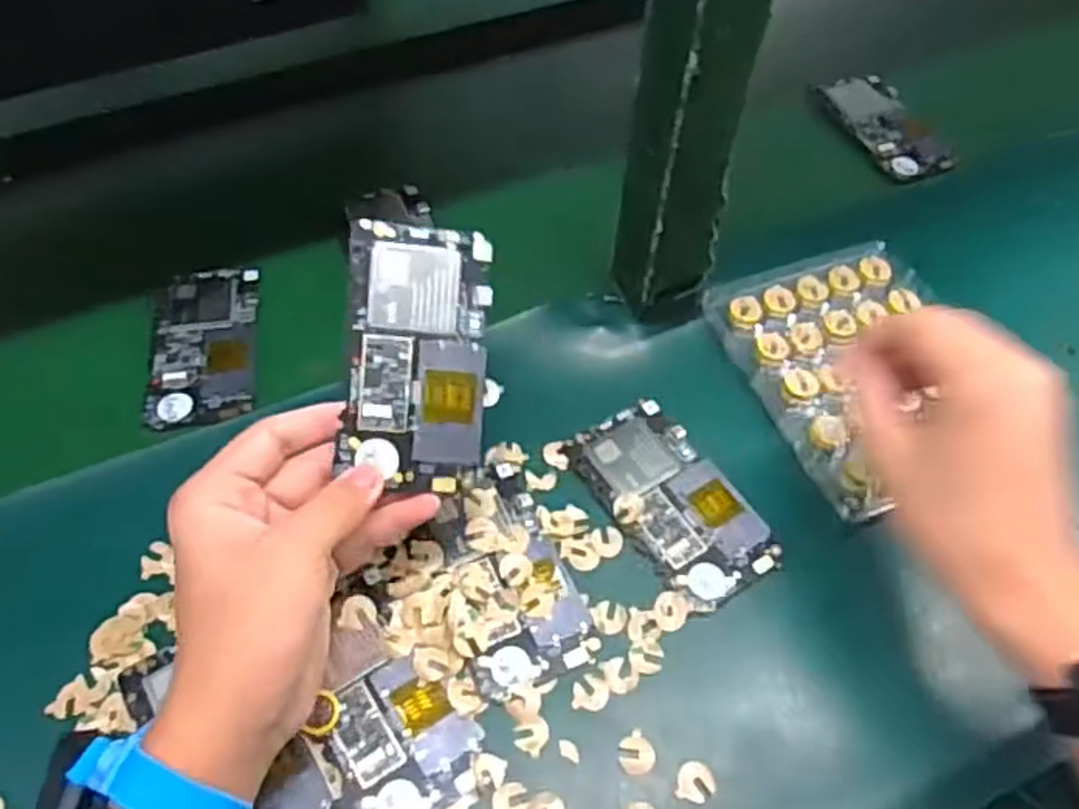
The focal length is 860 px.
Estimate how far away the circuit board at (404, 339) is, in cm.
41.0
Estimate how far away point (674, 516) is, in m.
0.485
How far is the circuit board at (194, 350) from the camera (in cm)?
56.0
